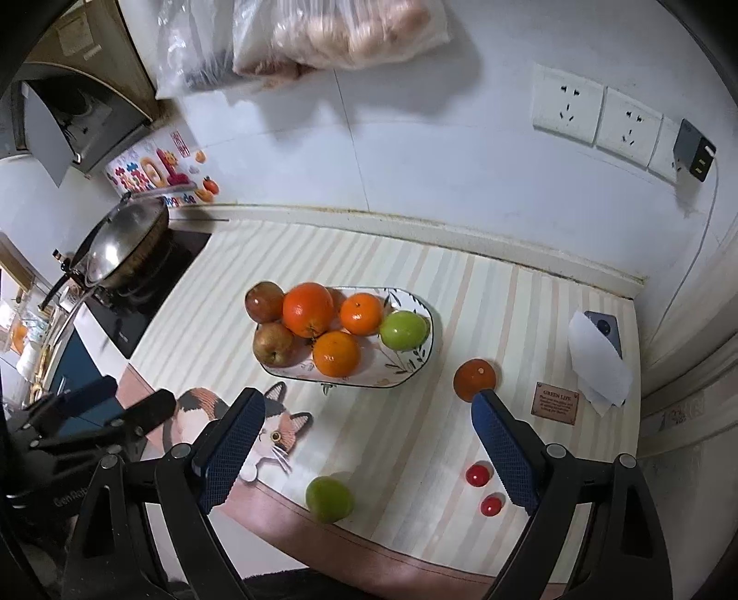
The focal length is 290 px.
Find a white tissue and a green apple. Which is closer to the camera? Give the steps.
White tissue: pixel (598, 360), depth: about 30.3 cm
Green apple: pixel (404, 329), depth: about 36.6 cm
Comparison: 30.3 < 36.6
Answer: white tissue
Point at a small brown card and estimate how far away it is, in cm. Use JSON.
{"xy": [556, 406], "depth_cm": 31.5}
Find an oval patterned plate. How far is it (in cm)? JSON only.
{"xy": [406, 374], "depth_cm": 36.0}
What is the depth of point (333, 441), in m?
0.351
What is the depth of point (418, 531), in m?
0.269
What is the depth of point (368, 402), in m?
0.373
